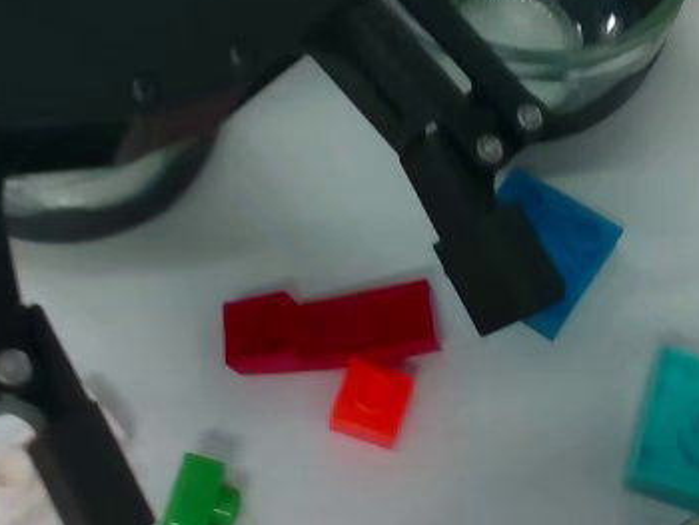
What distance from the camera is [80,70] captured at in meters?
0.155

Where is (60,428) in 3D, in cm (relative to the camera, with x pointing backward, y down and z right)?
(-15.6, 2.1, -3.7)

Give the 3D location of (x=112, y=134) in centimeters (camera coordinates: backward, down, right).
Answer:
(-16.0, -1.7, -3.1)

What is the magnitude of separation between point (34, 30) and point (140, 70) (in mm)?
14

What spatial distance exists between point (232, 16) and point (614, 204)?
16.2cm

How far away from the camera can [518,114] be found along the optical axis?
0.190 metres

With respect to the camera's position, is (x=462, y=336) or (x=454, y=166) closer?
(x=454, y=166)

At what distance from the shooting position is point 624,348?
11.27 inches

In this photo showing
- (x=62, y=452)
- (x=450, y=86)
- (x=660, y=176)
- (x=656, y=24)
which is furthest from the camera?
(x=660, y=176)

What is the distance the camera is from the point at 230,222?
0.971 feet

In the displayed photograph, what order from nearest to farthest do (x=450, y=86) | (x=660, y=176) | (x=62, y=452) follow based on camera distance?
(x=62, y=452) → (x=450, y=86) → (x=660, y=176)

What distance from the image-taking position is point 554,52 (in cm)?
26.1

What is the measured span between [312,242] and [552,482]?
8.0cm

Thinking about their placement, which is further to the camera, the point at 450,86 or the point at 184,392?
the point at 184,392

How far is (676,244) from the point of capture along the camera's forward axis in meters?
0.297

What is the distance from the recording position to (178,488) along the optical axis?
10.02 inches

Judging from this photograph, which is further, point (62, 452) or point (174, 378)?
point (174, 378)

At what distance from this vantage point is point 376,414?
269 millimetres

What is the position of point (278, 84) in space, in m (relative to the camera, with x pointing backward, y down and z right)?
(-0.312, -0.046, -0.018)

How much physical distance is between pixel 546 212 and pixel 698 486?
0.234 feet

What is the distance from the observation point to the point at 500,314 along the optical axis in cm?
19.7

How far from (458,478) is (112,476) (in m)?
0.128

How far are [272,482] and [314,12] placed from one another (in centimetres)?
13.3
